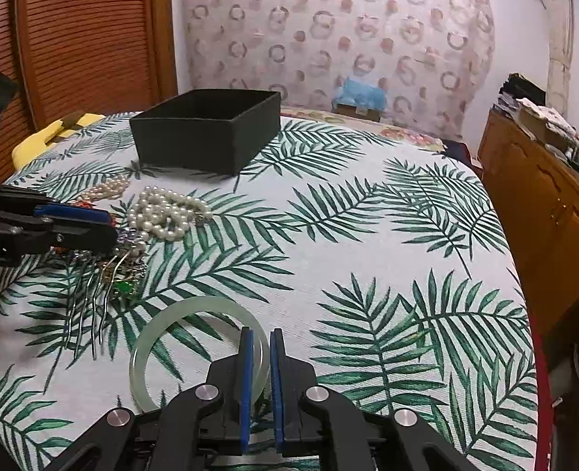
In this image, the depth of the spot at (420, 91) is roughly 1.710 metres.
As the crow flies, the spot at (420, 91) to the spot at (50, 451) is 2.280 metres.
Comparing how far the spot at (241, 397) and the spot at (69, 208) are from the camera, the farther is the spot at (69, 208).
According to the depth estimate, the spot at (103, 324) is 0.136 metres from the camera.
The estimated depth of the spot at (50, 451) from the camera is 0.071 metres.
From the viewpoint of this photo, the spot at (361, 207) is 0.237 metres away.
